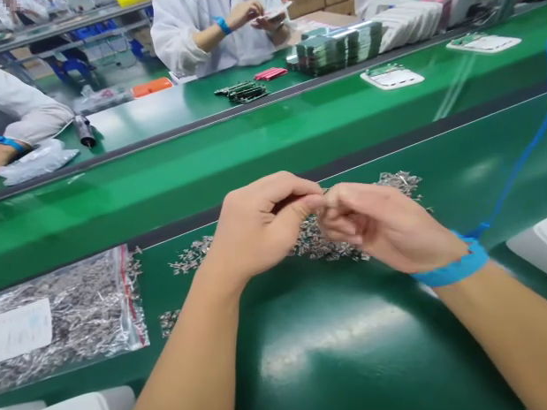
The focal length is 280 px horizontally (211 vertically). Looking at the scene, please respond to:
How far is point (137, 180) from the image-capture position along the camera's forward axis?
24.85 inches

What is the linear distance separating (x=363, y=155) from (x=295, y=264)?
10.98 inches

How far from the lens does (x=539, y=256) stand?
1.024ft

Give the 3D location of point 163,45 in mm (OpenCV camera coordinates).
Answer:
(-322, -611, 783)

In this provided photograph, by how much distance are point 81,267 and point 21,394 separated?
185mm

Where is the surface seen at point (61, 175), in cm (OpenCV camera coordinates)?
(-50.7, -9.5, 61.3)

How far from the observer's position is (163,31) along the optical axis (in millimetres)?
766

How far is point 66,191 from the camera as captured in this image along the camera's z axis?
66.7 cm

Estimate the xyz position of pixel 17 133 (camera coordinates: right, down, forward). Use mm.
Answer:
(-697, -257, 687)

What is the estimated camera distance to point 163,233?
412 mm

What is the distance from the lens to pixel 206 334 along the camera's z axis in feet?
0.645

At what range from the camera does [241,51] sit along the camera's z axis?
0.927 meters

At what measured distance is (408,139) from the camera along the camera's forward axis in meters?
0.528

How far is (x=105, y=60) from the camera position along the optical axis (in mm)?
3527
